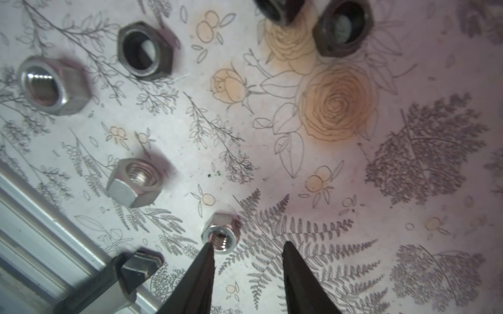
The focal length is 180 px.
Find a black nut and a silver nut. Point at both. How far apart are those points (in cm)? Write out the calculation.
Black nut: at (341, 29), depth ≈ 8.4 cm
Silver nut: at (53, 85), depth ≈ 8.8 cm
Difference in the image plane ≈ 14.4 cm
Depth difference = 8.8 - 8.4 = 0.4 cm
Distance = √(difference in the image plane² + depth difference²) = √(14.4² + 0.4²) = 14.4 cm
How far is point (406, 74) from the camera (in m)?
0.089
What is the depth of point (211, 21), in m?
0.085
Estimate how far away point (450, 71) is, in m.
0.088
